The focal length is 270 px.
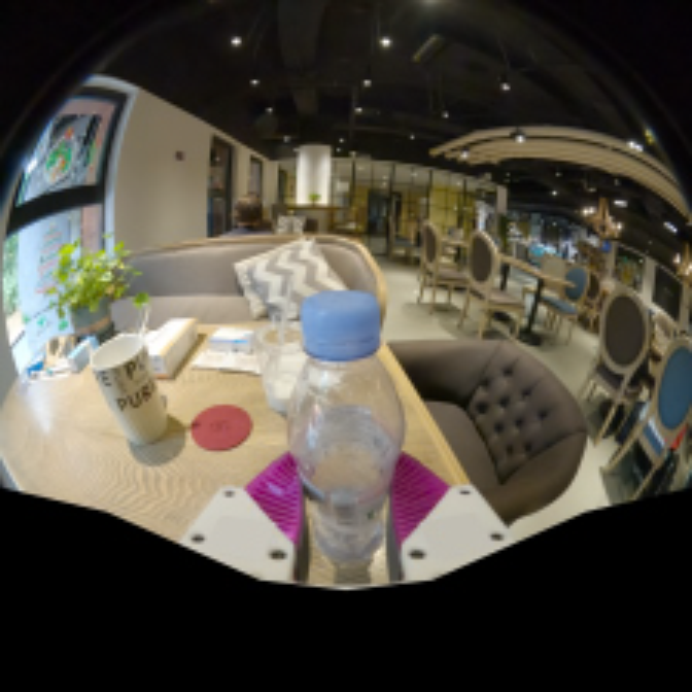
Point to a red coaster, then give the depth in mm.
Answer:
(223,427), 326 mm

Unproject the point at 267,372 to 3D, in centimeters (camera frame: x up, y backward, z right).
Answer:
(-3.6, -33.8, -10.4)

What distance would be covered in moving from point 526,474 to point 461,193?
22.905 ft

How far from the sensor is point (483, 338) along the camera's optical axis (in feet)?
7.727

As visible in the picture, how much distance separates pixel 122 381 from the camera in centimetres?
22.0

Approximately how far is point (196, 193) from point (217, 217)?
1.039 m

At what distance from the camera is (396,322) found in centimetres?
256.6

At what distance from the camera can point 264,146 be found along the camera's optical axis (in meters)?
4.221

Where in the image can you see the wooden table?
[94, 458]

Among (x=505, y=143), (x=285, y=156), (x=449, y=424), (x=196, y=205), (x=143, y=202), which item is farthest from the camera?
(x=285, y=156)

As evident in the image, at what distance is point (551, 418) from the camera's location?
18.44 inches

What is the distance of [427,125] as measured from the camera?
337.2 cm

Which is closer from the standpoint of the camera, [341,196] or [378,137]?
[378,137]

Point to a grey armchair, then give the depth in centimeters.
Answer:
(502, 412), 64.5 centimeters

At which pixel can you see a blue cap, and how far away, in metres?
(344, 322), 0.081 metres

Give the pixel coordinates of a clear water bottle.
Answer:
[344,443]

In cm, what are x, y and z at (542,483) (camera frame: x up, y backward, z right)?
(-25.0, -33.4, 34.9)

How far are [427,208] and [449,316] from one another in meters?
4.180

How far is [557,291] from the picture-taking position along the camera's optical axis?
2.578 m

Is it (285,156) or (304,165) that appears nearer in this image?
(304,165)

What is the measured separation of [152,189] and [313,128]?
3718 millimetres

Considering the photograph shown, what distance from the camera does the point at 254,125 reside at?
11.205 ft

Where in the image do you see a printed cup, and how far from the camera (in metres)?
(137, 400), 0.243 metres
